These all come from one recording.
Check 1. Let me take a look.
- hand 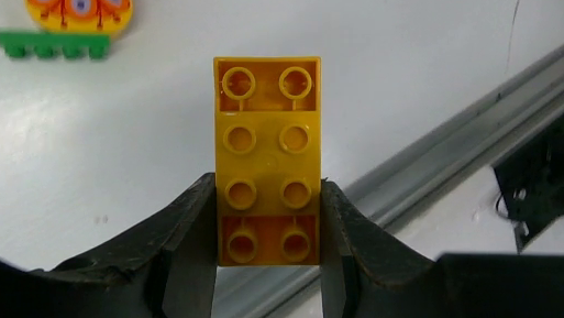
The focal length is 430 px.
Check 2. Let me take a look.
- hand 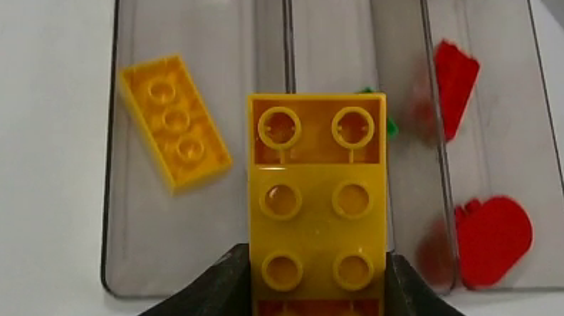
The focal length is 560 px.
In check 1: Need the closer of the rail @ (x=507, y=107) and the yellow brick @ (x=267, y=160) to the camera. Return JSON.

{"answer": "yellow brick"}

